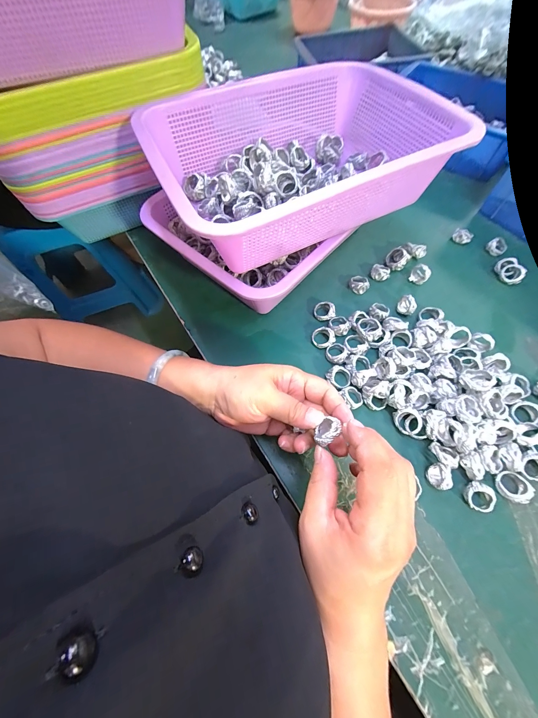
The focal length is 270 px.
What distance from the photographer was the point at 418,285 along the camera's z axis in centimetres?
37.8

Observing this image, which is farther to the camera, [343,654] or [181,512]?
[343,654]

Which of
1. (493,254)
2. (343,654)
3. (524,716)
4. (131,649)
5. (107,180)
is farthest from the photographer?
(493,254)

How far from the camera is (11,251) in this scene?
2.707 ft

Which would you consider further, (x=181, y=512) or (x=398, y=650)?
(x=398, y=650)

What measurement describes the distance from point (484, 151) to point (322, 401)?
532 millimetres

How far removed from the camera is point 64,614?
0.287 ft

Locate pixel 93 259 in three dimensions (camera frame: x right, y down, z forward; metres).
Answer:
(-0.910, -0.513, 1.392)

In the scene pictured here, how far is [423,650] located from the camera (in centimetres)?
21.6

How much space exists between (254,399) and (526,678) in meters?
0.301

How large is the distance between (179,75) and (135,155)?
3.82 inches

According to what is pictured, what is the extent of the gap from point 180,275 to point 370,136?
1.049 ft

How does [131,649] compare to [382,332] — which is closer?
[131,649]

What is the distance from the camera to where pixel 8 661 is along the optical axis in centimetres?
7.7

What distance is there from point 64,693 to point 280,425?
0.196m

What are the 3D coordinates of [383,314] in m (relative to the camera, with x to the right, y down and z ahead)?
(0.146, -0.057, 0.343)

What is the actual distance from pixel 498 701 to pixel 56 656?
317 mm

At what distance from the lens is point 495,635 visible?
0.717 feet

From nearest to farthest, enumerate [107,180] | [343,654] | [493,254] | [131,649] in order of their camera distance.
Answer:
1. [131,649]
2. [343,654]
3. [107,180]
4. [493,254]

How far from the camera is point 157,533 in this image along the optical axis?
0.125 m

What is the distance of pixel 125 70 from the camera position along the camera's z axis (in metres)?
0.269

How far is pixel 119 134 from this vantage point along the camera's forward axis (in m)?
0.305

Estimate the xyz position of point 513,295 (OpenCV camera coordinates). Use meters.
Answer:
(0.335, -0.087, 0.368)
